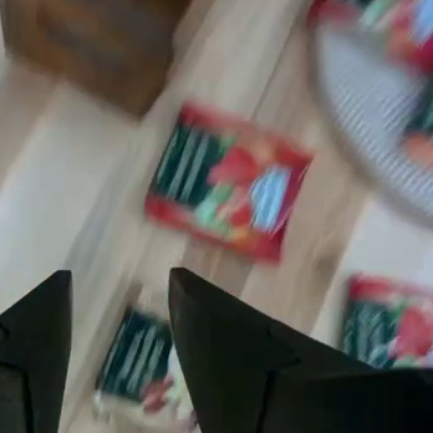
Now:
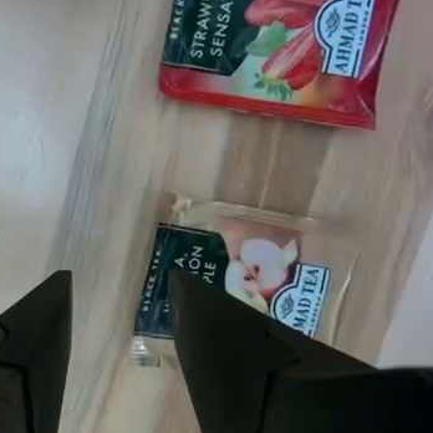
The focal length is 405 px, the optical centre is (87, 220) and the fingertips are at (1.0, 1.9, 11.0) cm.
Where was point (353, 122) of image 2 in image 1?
[267, 259]
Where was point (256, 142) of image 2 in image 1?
[203, 259]
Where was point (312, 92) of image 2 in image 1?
[244, 234]
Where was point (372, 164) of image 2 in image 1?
[277, 291]
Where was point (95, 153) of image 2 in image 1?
[89, 244]
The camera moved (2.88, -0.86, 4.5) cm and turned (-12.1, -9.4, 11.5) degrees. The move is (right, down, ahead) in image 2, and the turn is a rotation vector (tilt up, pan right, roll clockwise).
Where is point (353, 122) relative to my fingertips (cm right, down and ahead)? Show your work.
Match in image 1: (267, 259)
Lens distortion: small
With the camera's turn undone = (267, 259) rotated by (12.1, 9.4, -11.5) degrees = (352, 125)
Disparity in y = 125 - 122 = 3 px, too small to triangulate
Estimated depth ≈ 13.6 cm
Right of the camera ≈ 9.1 cm
Down from the camera ≈ -3.3 cm
Offset = (right, down, depth) - fingertips = (9.1, -3.3, 13.6) - (1.0, 1.9, 11.0) = (8.1, -5.2, 2.6) cm
Between the fingers? no
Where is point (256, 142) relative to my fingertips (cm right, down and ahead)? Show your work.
Match in image 1: (203, 259)
Lens distortion: small
With the camera's turn undone = (203, 259) rotated by (12.1, 9.4, -11.5) degrees = (277, 140)
Disparity in x = 277 - 256 = 21 px
Pixels from centre = 277 - 87 = 190 px
Depth = (focal length × move right - pixels from centre × move ahead) / disparity = (405 × 2.88 - 190 × 4.5) / 21 = (1166.4 - 855) / 21 = 311.4 / 21 = 14.8 cm
Right of the camera = (x - centre x) × depth / focal length = (256 - 87) × 14.8 / 405 = 6.2 cm
Down from the camera = (y - centre y) × depth / focal length = (142 - 220) × 14.8 / 405 = -2.9 cm
Offset = (right, down, depth) - fingertips = (6.2, -2.9, 14.8) - (1.0, 1.9, 11.0) = (5.2, -4.8, 3.8) cm
Between the fingers? no
